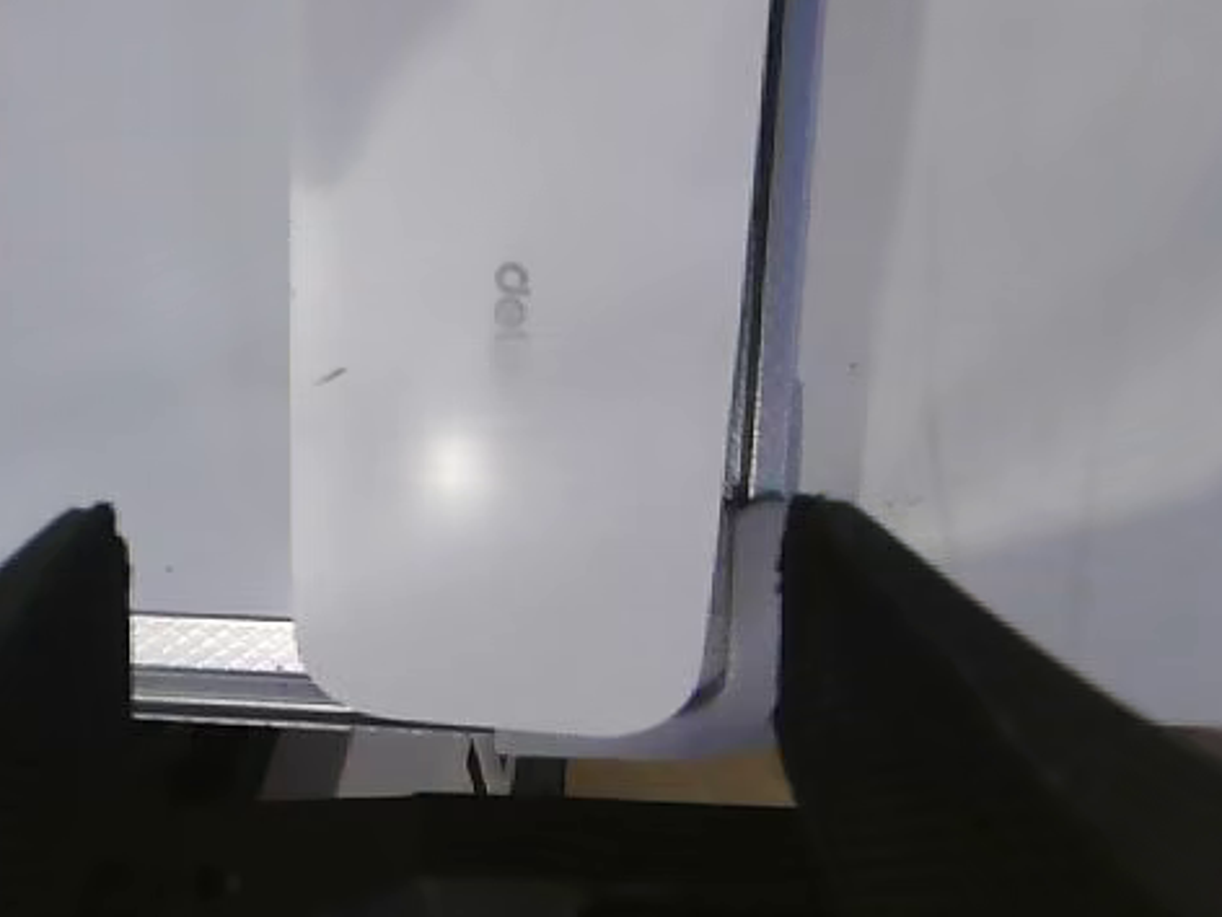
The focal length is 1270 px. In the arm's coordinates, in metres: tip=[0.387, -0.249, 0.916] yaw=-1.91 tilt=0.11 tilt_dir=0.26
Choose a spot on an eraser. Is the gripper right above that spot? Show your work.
Eraser: pixel (519, 262)
Going straight down, the gripper lands at: (465, 372)
Offset right in the picture ≈ 0.007 m
Offset up in the picture ≈ 0.016 m
Picture right, in the arm's axes = (cos(yaw), sin(yaw)) = (cos(-1.91), sin(-1.91)) = (-0.333, -0.943)
Picture up, in the arm's axes = (-sin(yaw), cos(yaw)) = (0.943, -0.333)
Move = offset right · picture right + offset up · picture up = 0.007 · (-0.333, -0.943) + 0.016 · (0.943, -0.333) = (0.013, -0.012) m
Goal = tip + move = (0.387, -0.249) + (0.013, -0.012) = (0.400, -0.261) m
Distance to move = √(0.013² + (-0.012)²) = 0.018 m
Lined up (within 0.02 m)? 0.018 < 0.02, so yes
